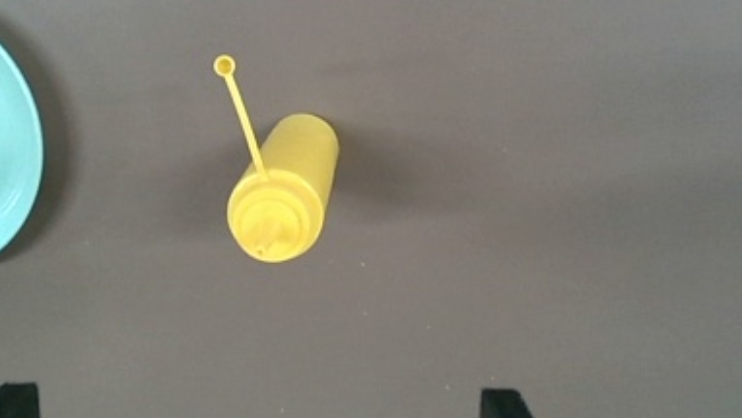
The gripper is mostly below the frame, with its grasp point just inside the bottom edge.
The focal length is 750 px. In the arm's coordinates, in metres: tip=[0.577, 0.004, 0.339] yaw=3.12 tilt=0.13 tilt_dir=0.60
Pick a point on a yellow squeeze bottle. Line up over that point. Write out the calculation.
Yellow squeeze bottle: at (278, 205)
Spot straight below the gripper: (346, 123)
Offset right in the image ≈ -0.025 m
Offset up in the image ≈ -0.013 m
Image right, in the arm's axes = (cos(yaw), sin(yaw)) = (cos(3.12), sin(3.12)) = (-1.000, 0.022)
Image up, in the arm's axes = (-sin(yaw), cos(yaw)) = (-0.022, -1.000)
Move = offset right × image right + offset up × image up = -0.025 × (-1.000, 0.022) + (-0.013) × (-0.022, -1.000) = (0.025, 0.012) m
Goal = tip + move = (0.577, 0.004) + (0.025, 0.012) = (0.602, 0.016) m
Length of the move = √(0.025² + 0.012²) = 0.028 m
Lined up before moving (within 0.02 m)? 0.028 ≥ 0.02, so no
